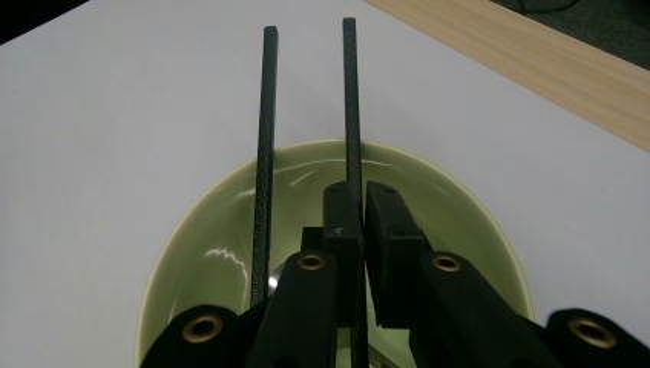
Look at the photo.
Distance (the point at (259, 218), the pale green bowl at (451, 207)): 7.0 centimetres
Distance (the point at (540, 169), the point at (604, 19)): 152.0 centimetres
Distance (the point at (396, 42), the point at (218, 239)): 20.7 centimetres
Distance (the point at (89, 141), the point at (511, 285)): 27.2 centimetres
